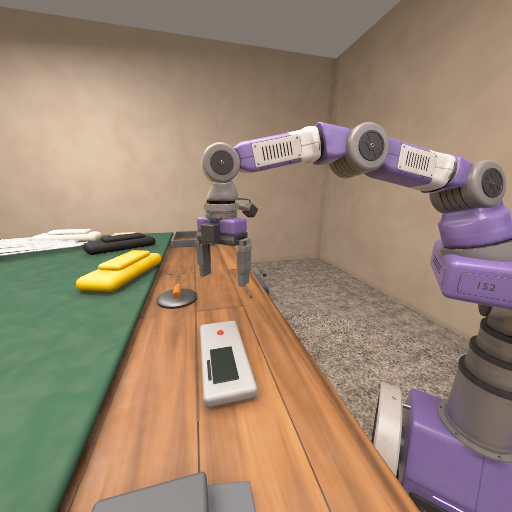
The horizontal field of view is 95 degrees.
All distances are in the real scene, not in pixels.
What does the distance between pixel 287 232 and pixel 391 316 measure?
1.862 m

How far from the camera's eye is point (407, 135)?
2117 mm

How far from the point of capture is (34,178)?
259.7cm

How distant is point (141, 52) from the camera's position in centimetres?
253.2

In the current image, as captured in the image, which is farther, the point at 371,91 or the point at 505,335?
the point at 371,91

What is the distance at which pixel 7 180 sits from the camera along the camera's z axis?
2.544 meters

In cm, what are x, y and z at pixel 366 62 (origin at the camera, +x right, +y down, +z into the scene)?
(119.8, -209.7, 253.6)

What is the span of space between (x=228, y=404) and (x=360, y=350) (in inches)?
59.84

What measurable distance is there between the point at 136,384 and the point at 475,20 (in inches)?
107.52

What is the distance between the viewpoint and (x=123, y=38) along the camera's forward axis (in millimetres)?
2464

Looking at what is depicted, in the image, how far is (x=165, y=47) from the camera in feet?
8.437

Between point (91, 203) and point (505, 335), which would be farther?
point (91, 203)

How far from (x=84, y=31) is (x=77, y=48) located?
0.178 m

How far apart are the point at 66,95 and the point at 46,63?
0.975ft

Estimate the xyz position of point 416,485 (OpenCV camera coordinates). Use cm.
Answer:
(50.0, 71.6, 73.0)

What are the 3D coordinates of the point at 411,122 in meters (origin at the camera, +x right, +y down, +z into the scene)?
(1.376, -1.181, 2.070)

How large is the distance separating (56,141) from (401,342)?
3848mm

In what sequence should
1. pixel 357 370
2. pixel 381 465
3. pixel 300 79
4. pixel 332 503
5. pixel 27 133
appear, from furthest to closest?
1. pixel 300 79
2. pixel 27 133
3. pixel 357 370
4. pixel 381 465
5. pixel 332 503

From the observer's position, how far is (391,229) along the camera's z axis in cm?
235.9

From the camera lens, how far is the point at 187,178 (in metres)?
2.985

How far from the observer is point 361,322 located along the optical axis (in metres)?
1.969

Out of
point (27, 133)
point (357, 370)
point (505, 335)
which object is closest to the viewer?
point (505, 335)

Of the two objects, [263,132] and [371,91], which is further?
[263,132]
